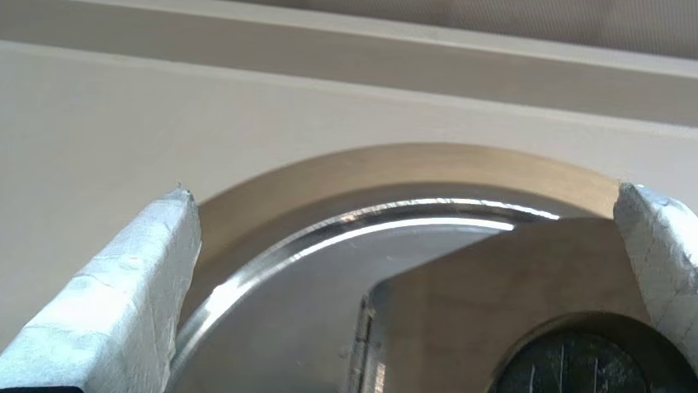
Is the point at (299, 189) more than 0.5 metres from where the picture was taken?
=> No.
